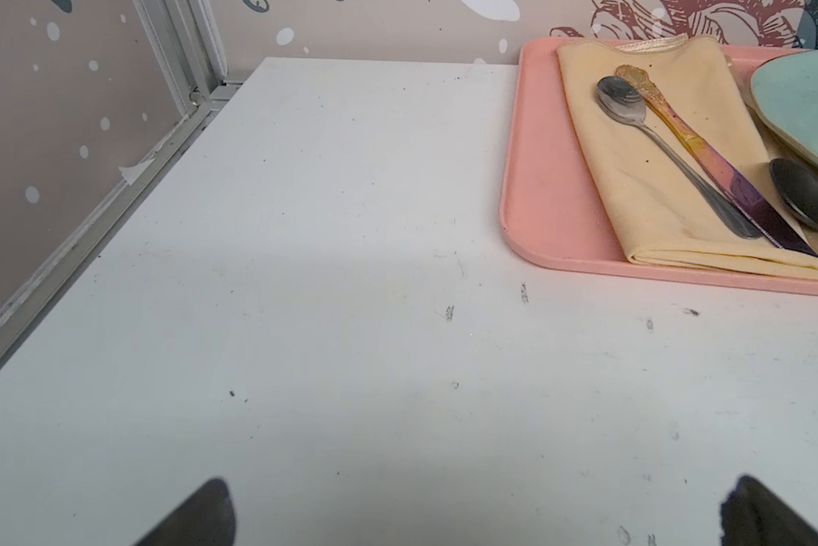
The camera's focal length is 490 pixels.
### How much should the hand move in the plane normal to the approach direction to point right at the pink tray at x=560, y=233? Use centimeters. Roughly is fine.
Right 5 centimeters / down 5 centimeters

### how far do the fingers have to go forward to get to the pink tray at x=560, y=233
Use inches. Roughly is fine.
About 7 inches

